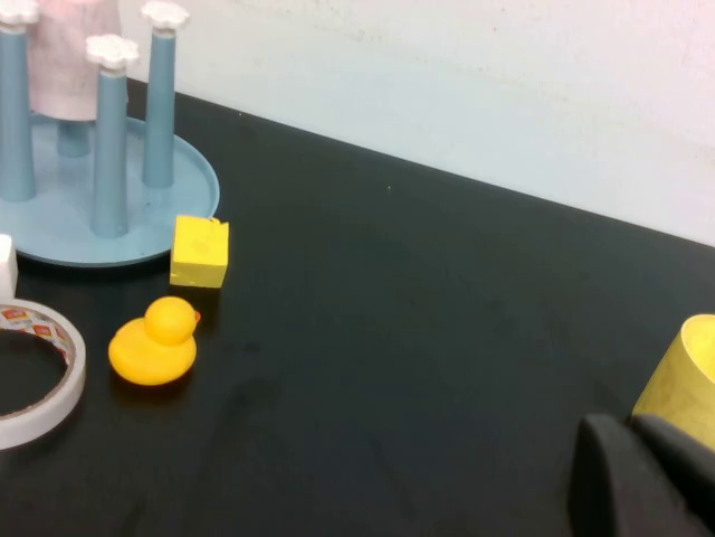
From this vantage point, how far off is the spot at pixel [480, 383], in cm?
About 37.8 centimeters
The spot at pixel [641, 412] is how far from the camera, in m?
About 0.379 meters
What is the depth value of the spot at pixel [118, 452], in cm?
About 29.4 centimeters
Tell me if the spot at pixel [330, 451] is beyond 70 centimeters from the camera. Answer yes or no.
No
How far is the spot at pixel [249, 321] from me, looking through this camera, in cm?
About 36.6 centimeters
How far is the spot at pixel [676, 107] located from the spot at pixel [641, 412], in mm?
About 237 millimeters
